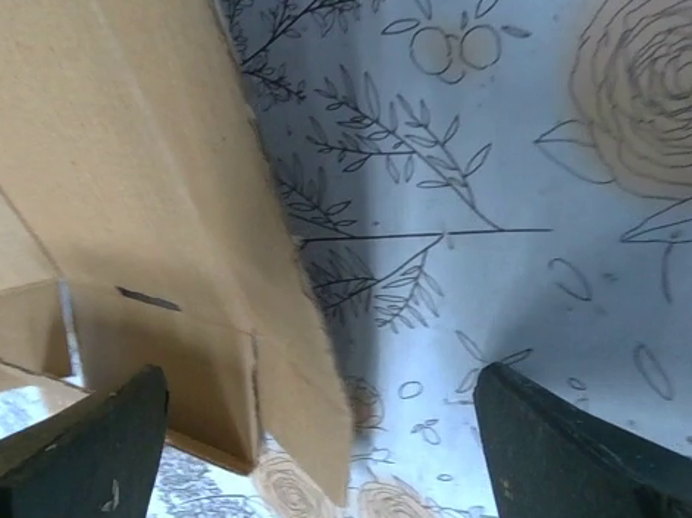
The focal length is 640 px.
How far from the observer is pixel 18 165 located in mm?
191

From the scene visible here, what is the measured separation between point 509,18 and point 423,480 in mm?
121

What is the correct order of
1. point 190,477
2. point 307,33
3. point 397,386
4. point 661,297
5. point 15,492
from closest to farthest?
1. point 15,492
2. point 661,297
3. point 307,33
4. point 397,386
5. point 190,477

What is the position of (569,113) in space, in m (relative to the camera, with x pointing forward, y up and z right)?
(0.121, 0.027, 0.041)

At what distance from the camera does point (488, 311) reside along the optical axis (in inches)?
5.73

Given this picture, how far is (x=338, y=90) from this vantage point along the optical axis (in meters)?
0.147

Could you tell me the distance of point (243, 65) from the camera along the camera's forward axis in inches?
6.34

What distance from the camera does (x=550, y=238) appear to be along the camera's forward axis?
0.431 feet

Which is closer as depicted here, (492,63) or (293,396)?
(492,63)

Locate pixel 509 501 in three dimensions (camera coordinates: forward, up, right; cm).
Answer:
(12.2, -4.7, 3.2)

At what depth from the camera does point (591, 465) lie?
0.278ft

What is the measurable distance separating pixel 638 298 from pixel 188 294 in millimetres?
125

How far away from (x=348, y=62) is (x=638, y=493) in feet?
0.346

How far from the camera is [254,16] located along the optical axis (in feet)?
0.503

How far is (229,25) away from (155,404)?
93 mm

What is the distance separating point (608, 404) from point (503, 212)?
0.156ft

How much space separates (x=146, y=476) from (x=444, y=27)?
109 mm

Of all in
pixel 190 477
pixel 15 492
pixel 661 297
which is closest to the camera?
pixel 15 492

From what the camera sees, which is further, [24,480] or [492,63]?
[492,63]

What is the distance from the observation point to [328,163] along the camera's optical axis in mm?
156

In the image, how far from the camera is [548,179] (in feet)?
0.418

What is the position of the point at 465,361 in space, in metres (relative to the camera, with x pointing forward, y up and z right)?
(0.154, -0.025, 0.029)

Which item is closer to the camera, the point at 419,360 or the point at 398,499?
the point at 419,360
